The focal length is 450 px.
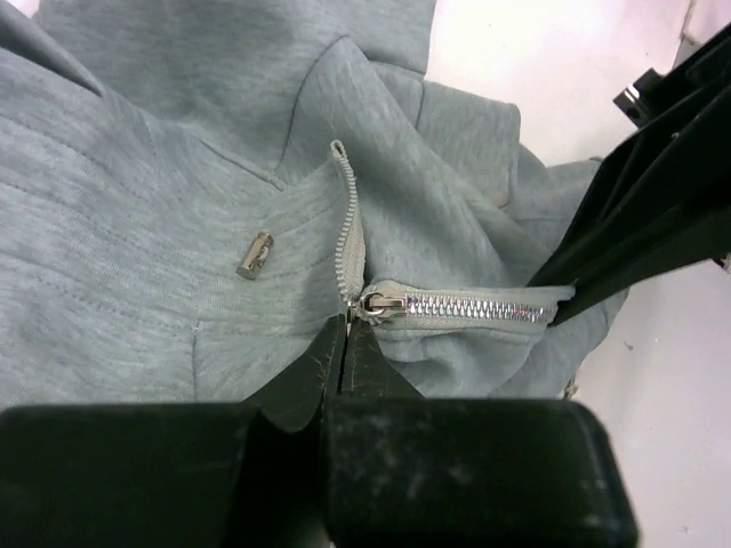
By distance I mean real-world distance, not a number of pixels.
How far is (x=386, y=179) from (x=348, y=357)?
0.413 ft

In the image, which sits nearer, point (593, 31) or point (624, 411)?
point (624, 411)

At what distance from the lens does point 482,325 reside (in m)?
0.17

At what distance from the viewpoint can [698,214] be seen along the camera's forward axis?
0.486 feet

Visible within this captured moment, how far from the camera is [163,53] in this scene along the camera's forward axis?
0.24 metres

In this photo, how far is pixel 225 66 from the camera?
0.788ft

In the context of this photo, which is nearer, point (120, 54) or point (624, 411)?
point (120, 54)

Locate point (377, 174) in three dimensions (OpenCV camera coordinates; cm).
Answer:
(0.4, -4.8, 21.6)

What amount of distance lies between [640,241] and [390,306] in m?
0.09

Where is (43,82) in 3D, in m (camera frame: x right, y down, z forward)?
(-0.142, -0.084, 0.193)

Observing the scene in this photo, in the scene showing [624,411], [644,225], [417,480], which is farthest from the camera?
[624,411]

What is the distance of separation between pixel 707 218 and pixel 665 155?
0.081ft

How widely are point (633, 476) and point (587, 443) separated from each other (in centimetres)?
40.5

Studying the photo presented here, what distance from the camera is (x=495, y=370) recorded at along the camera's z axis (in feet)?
0.67

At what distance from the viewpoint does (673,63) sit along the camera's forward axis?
44.1 cm

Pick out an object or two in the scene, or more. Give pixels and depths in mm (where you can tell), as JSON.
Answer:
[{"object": "metal stud", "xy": [256, 255]}, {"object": "slider", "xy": [377, 305], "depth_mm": 158}]

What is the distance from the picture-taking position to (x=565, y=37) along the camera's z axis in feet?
1.30

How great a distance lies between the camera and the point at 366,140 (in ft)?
0.71
